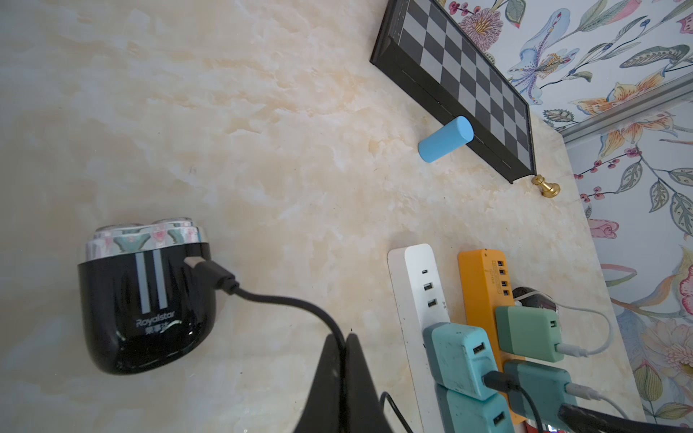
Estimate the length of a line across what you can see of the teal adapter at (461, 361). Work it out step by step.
Physical size ≈ 4.8 cm
Edges: (431, 370), (492, 353)
Size in pixels = √((492 − 431)² + (370 − 353)²) = 63 px
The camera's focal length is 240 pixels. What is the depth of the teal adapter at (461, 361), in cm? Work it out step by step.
Distance from the camera = focal length × physical size / size in pixels = 240 × 4.8 / 63 = 18.3 cm
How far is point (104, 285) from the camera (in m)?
0.113
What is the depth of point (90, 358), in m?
0.126
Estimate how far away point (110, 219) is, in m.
0.144
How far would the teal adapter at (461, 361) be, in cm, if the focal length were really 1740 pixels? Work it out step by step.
Distance from the camera = focal length × physical size / size in pixels = 1740 × 4.8 / 63 = 132.6 cm
